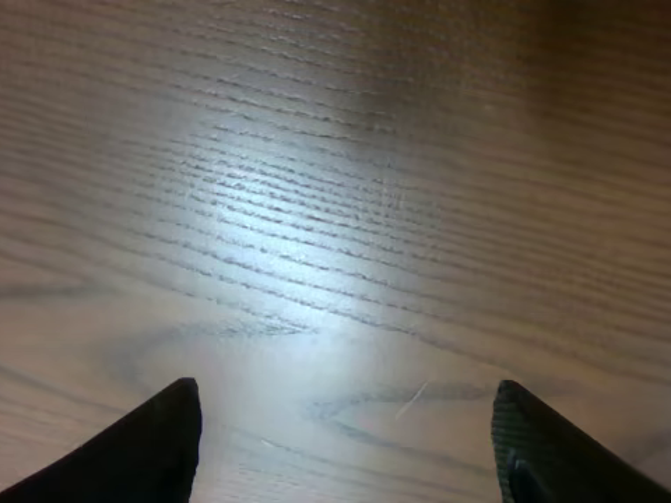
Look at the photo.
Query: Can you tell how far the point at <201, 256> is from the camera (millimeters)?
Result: roughly 175 mm
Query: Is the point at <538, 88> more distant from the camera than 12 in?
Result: no
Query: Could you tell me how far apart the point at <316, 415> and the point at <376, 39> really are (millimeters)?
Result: roughly 161 mm
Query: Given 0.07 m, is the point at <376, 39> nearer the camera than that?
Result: no
